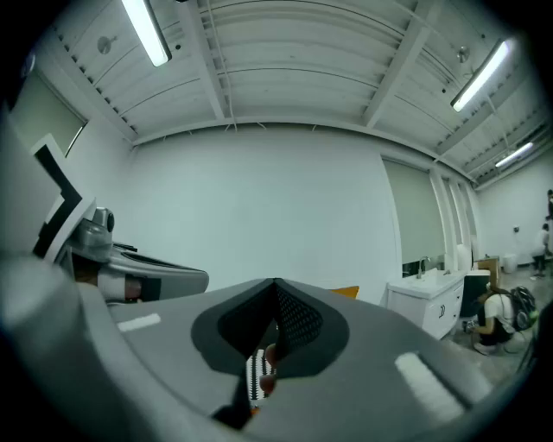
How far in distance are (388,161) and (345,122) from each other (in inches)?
37.79

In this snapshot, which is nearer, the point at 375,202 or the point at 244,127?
the point at 375,202

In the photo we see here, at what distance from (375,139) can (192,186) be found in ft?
8.692

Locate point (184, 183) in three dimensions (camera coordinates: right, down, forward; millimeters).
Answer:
(-1126, -419, 1391)

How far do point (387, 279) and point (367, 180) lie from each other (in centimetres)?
113.5

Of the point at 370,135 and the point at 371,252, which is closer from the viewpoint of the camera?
the point at 371,252

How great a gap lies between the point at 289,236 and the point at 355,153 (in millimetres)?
1395

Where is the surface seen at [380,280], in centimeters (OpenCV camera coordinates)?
(108.0, 65.0, 106.3)

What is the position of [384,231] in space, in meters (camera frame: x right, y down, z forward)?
(1.194, 0.158, 1.190)

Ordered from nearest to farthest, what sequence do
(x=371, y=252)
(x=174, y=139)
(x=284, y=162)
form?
1. (x=371, y=252)
2. (x=284, y=162)
3. (x=174, y=139)

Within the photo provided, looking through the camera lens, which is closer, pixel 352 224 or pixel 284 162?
pixel 352 224

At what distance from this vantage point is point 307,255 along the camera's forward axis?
1.161 metres

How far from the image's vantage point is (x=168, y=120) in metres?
1.409

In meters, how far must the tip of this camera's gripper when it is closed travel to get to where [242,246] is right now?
1.151

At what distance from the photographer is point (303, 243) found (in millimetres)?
1190

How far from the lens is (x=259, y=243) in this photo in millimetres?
1199

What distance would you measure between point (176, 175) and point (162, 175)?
0.284 meters

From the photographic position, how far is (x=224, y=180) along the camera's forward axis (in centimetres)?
137.6

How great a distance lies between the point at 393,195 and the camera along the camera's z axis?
1423 mm

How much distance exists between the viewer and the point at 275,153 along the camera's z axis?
1458 millimetres

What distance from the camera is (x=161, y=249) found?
1189mm

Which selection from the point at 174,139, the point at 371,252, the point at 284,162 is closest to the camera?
the point at 371,252

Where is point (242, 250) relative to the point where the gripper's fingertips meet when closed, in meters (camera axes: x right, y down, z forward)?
(-0.309, 0.260, 1.075)

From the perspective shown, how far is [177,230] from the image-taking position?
1.244 meters

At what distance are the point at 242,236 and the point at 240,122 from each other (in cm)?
147.2

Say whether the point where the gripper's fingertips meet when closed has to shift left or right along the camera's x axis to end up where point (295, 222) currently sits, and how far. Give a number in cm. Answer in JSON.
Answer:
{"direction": "right", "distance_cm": 19.7}

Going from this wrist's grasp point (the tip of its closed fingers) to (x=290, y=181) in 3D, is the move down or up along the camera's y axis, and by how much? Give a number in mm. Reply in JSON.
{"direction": "up", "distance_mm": 432}
